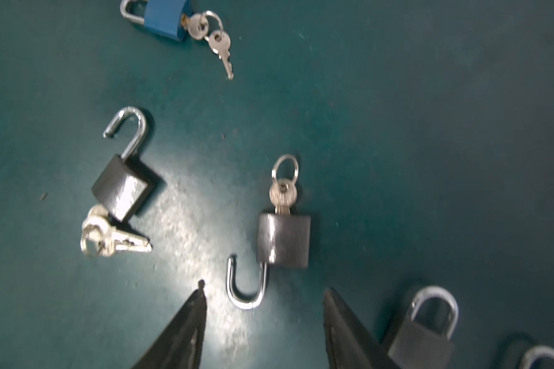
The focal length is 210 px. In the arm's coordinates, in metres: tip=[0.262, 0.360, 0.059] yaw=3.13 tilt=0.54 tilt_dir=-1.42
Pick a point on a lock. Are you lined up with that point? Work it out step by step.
Lock: pixel (419, 348)
Going straight down, the gripper lands at: (268, 269)
Gap right in the image ≈ 0.084 m
Gap up in the image ≈ -0.036 m
Image right, in the arm's axes = (cos(yaw), sin(yaw)) = (cos(3.13), sin(3.13)) = (-1.000, 0.012)
Image up, in the arm's axes = (-sin(yaw), cos(yaw)) = (-0.012, -1.000)
Move = gap right × image right + gap up × image up = 0.084 × (-1.000, 0.012) + (-0.036) × (-0.012, -1.000) = (-0.084, 0.037) m
Target = tip + move = (0.262, 0.360) + (-0.084, 0.037) = (0.178, 0.397) m
Length of the move = √((-0.084)² + 0.037²) = 0.092 m
Lined up (within 0.02 m)? 0.092 ≥ 0.02, so no
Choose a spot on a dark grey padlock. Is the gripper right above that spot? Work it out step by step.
Dark grey padlock: pixel (283, 231)
Going straight down, the gripper lands at: (268, 269)
Gap right in the image ≈ 0.009 m
Gap up in the image ≈ 0.025 m
Image right, in the arm's axes = (cos(yaw), sin(yaw)) = (cos(3.13), sin(3.13)) = (-1.000, 0.012)
Image up, in the arm's axes = (-sin(yaw), cos(yaw)) = (-0.012, -1.000)
Move = gap right × image right + gap up × image up = 0.009 × (-1.000, 0.012) + 0.025 × (-0.012, -1.000) = (-0.009, -0.025) m
Target = tip + move = (0.262, 0.360) + (-0.009, -0.025) = (0.253, 0.335) m
Length of the move = √((-0.009)² + (-0.025)²) = 0.027 m
Lined up (within 0.02 m)? 0.027 ≥ 0.02, so no
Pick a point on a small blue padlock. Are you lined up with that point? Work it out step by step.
Small blue padlock: pixel (166, 13)
Going straight down, the gripper lands at: (268, 269)
Gap right in the image ≈ -0.065 m
Gap up in the image ≈ 0.153 m
Image right, in the arm's axes = (cos(yaw), sin(yaw)) = (cos(3.13), sin(3.13)) = (-1.000, 0.012)
Image up, in the arm's axes = (-sin(yaw), cos(yaw)) = (-0.012, -1.000)
Move = gap right × image right + gap up × image up = -0.065 × (-1.000, 0.012) + 0.153 × (-0.012, -1.000) = (0.063, -0.154) m
Target = tip + move = (0.262, 0.360) + (0.063, -0.154) = (0.325, 0.206) m
Length of the move = √(0.063² + (-0.154)²) = 0.166 m
Lined up (within 0.02 m)? 0.166 ≥ 0.02, so no
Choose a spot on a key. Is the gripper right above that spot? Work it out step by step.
Key: pixel (196, 24)
Going straight down, the gripper lands at: (268, 269)
Gap right in the image ≈ -0.048 m
Gap up in the image ≈ 0.149 m
Image right, in the arm's axes = (cos(yaw), sin(yaw)) = (cos(3.13), sin(3.13)) = (-1.000, 0.012)
Image up, in the arm's axes = (-sin(yaw), cos(yaw)) = (-0.012, -1.000)
Move = gap right × image right + gap up × image up = -0.048 × (-1.000, 0.012) + 0.149 × (-0.012, -1.000) = (0.046, -0.150) m
Target = tip + move = (0.262, 0.360) + (0.046, -0.150) = (0.308, 0.210) m
Length of the move = √(0.046² + (-0.150)²) = 0.157 m
Lined up (within 0.02 m)? 0.157 ≥ 0.02, so no
